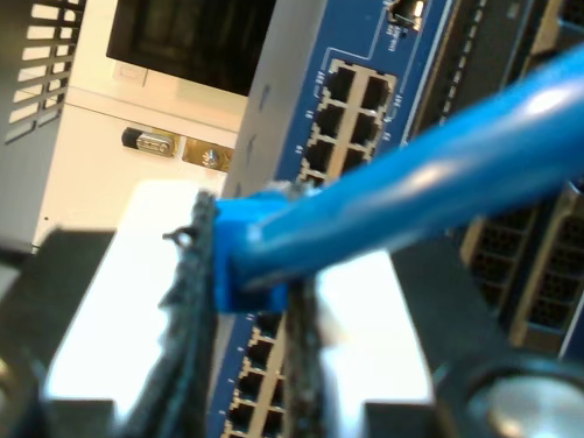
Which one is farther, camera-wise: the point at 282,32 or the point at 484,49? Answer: the point at 282,32
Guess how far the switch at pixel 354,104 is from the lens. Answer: 0.269 metres
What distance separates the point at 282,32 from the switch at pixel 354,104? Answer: 0.116 metres
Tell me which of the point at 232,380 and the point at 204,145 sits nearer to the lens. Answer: the point at 232,380
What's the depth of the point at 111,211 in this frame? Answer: 2.958 metres
